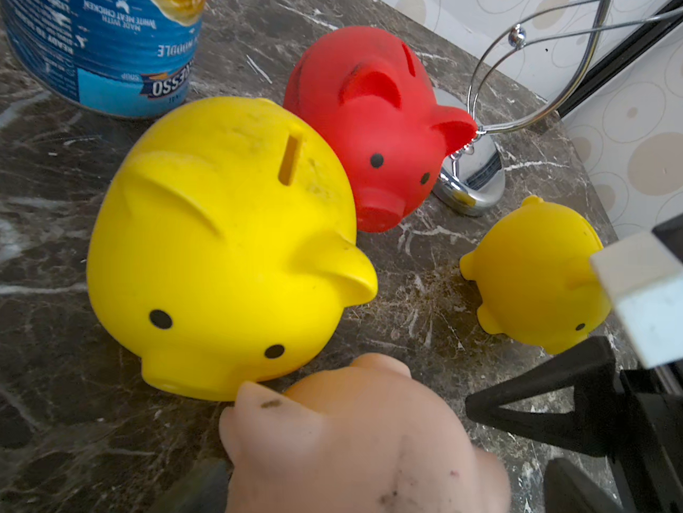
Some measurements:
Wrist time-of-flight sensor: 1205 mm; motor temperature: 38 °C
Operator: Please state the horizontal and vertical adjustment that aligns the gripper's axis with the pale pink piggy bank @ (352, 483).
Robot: left: 0.010 m / down: 0.015 m
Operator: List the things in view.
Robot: Two yellow piggy banks, a red one, a pale pink one, a blue can, a chrome wire stand and a black gripper.
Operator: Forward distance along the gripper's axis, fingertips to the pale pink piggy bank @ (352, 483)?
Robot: 0.009 m
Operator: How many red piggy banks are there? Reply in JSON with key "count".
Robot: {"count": 1}
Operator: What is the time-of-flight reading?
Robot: 1205 mm
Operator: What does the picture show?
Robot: Several colourful piggy banks sit on a dark marbled counter near a blue can and a chrome stand, with a black gripper at the edge.
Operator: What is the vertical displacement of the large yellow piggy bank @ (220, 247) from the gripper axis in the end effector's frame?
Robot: up: 0.046 m
